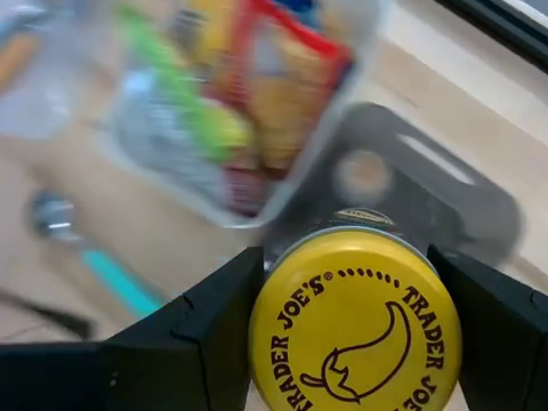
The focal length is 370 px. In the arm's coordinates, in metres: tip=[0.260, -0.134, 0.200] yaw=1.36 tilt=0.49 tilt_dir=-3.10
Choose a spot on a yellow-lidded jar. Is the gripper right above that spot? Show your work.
Yellow-lidded jar: pixel (353, 323)
Going straight down, the gripper lands at: (353, 266)
Offset right in the image ~ 0.001 m
Offset up in the image ~ -0.010 m
Image right, in the arm's axes = (cos(yaw), sin(yaw)) = (cos(1.36), sin(1.36)) = (0.209, 0.978)
Image up, in the arm's axes = (-sin(yaw), cos(yaw)) = (-0.978, 0.209)
Move = offset right * image right + offset up * image up = 0.001 * (0.209, 0.978) + (-0.010) * (-0.978, 0.209) = (0.010, -0.001) m
Target = tip + move = (0.260, -0.134) + (0.010, -0.001) = (0.270, -0.135) m
Distance to move = sqrt(0.010**2 + (-0.001)**2) = 0.010 m
Lined up (within 0.02 m)? 0.010 < 0.02, so yes
